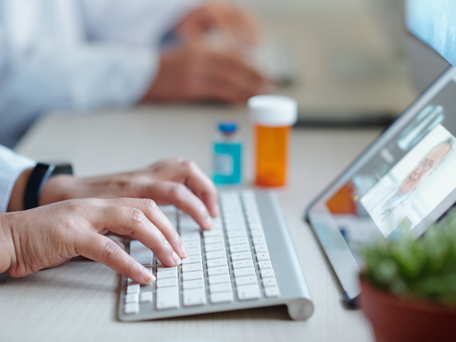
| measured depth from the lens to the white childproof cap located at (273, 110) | 0.667m |
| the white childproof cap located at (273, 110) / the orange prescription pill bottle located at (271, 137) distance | 0.031m |
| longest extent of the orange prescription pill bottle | 0.086m |
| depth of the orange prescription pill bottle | 0.687m |
